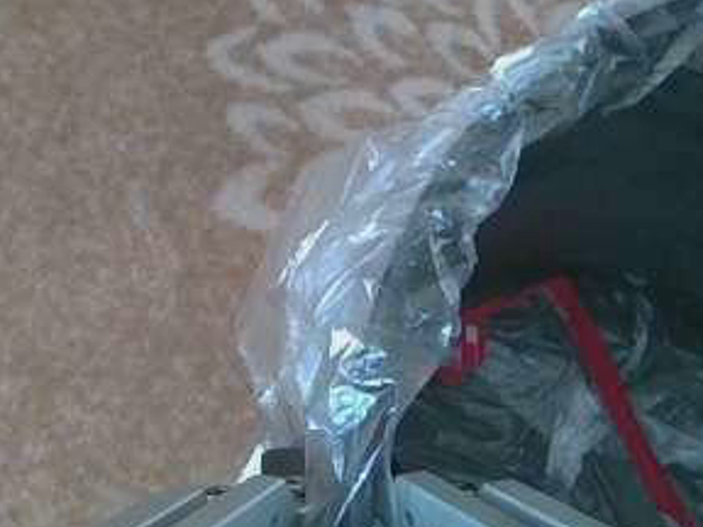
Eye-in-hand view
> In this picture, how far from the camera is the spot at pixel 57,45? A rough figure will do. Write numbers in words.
Twenty-one inches.
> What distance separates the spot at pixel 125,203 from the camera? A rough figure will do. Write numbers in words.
Twenty-one inches.
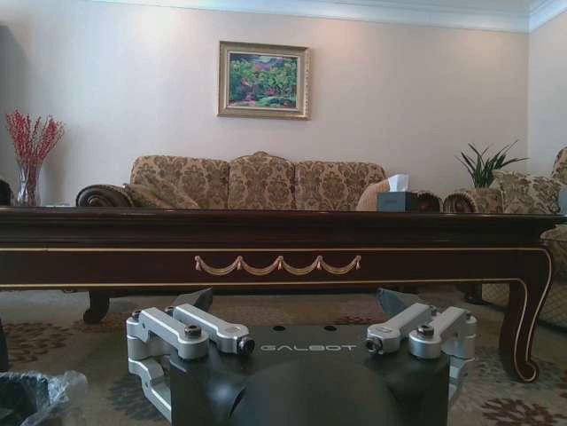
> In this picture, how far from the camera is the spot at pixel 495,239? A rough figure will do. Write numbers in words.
Forty inches.
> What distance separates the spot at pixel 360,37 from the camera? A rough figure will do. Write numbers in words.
One hundred twenty-four inches.
